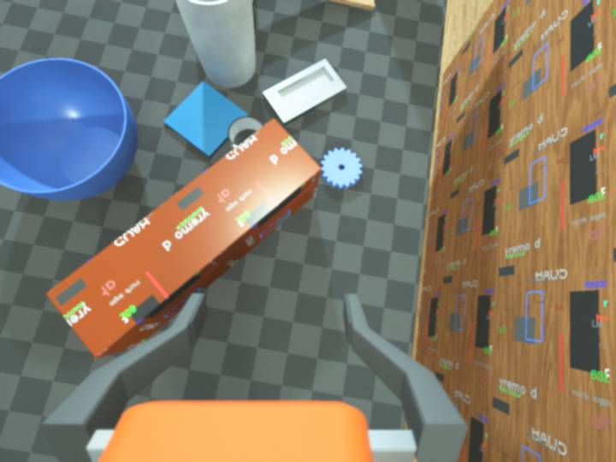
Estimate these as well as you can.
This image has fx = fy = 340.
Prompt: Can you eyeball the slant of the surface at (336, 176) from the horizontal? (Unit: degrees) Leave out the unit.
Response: 1

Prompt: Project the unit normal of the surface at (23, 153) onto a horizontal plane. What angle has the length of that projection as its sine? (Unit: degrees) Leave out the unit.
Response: 62

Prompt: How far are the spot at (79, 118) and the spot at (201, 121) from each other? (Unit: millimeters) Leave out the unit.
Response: 134

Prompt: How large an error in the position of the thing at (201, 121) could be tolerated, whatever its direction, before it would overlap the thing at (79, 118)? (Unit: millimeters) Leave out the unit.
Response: 35

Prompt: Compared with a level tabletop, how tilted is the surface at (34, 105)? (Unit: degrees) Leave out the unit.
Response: 70

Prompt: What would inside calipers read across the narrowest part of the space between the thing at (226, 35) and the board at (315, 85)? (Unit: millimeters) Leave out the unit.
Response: 27

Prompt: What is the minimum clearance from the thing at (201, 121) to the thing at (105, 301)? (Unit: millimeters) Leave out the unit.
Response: 46

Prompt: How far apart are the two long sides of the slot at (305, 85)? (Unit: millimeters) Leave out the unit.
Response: 24

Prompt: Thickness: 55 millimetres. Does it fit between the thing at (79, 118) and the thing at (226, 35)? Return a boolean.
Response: True

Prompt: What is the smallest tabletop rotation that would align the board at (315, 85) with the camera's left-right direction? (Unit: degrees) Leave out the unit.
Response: 34

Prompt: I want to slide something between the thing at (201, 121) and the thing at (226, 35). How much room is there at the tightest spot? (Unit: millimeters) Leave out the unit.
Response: 8

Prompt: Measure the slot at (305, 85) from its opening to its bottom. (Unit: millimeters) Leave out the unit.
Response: 5

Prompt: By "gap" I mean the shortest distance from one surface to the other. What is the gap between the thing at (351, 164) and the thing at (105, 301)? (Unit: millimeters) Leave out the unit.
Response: 20

